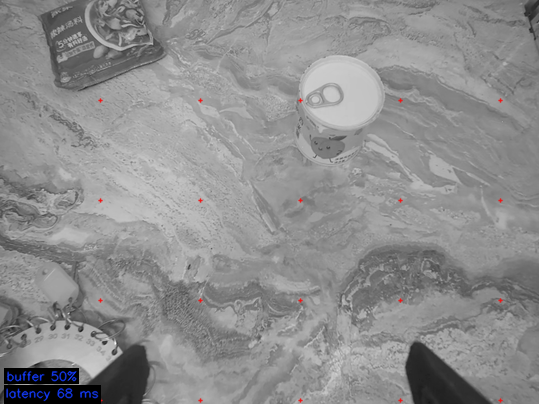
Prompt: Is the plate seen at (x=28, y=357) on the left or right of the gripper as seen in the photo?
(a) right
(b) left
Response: (b)

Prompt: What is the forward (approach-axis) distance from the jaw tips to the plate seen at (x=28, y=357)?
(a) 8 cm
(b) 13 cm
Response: (a)

